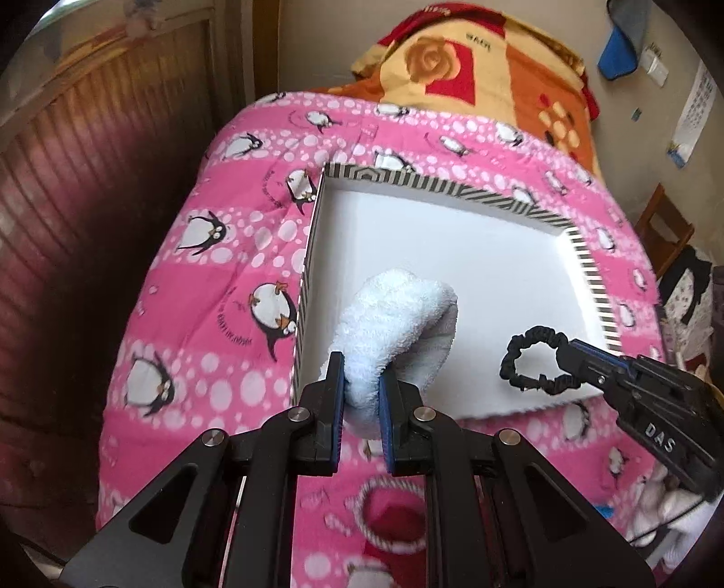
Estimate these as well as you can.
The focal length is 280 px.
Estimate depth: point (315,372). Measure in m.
0.186 m
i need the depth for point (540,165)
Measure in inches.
13.8 in
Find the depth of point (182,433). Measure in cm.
15.3 cm
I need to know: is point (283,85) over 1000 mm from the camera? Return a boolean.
false
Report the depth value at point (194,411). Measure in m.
0.162 m
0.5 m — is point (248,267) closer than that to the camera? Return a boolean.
true
